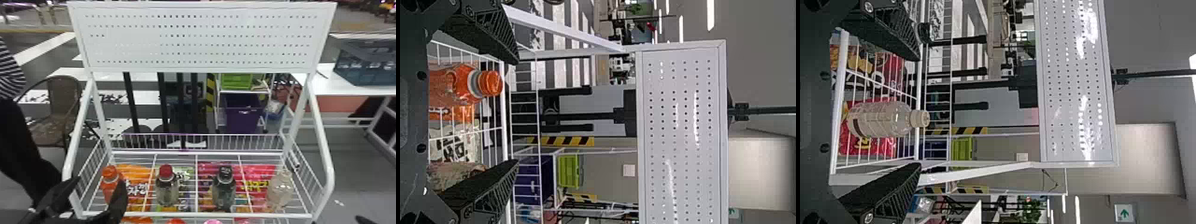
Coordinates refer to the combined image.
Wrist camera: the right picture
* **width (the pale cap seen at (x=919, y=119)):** 3.1 centimeters
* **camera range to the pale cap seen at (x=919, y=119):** 34.2 centimeters
